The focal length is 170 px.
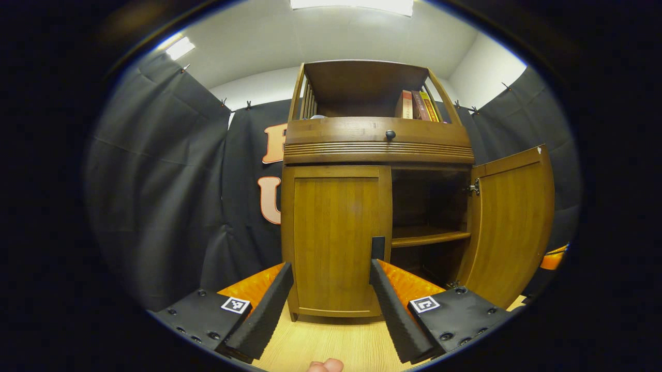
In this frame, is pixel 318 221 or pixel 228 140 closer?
pixel 318 221

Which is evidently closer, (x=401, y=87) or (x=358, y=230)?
(x=358, y=230)

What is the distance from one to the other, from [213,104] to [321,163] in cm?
107.4

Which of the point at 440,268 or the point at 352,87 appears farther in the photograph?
the point at 352,87

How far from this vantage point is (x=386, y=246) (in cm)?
36.8

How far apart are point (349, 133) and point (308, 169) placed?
154mm

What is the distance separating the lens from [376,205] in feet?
1.264

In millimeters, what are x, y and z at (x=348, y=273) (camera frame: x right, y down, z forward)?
(50, 248, 372)

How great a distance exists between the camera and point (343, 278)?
37.2 cm

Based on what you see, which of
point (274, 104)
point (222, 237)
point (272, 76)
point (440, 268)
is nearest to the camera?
point (440, 268)

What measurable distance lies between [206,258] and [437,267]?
45.70 inches

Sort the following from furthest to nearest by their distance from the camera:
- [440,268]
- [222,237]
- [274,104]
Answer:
[274,104], [222,237], [440,268]

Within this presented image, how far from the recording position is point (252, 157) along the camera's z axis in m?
0.955

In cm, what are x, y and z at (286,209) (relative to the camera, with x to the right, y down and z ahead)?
(-10.7, 5.9, 40.2)

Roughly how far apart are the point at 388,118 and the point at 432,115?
0.976 ft

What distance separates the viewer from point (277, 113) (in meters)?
0.995

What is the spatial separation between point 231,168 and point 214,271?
2.417ft

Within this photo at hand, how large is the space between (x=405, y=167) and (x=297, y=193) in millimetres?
288

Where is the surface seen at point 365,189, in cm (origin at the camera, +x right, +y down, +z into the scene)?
(8.7, 0.3, 39.2)

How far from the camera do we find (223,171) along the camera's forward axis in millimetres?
898

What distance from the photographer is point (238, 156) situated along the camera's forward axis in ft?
3.086

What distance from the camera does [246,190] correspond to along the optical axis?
3.072 feet

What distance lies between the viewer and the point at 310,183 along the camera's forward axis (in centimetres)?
40.7
